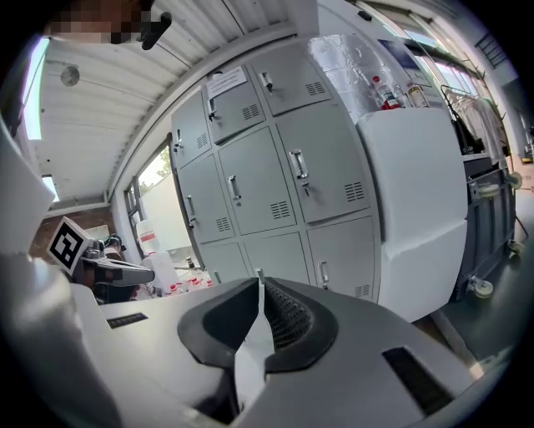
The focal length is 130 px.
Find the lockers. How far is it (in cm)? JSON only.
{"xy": [268, 180], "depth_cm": 49.2}
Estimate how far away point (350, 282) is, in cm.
45.4
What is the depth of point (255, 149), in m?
0.483
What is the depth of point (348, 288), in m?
0.459
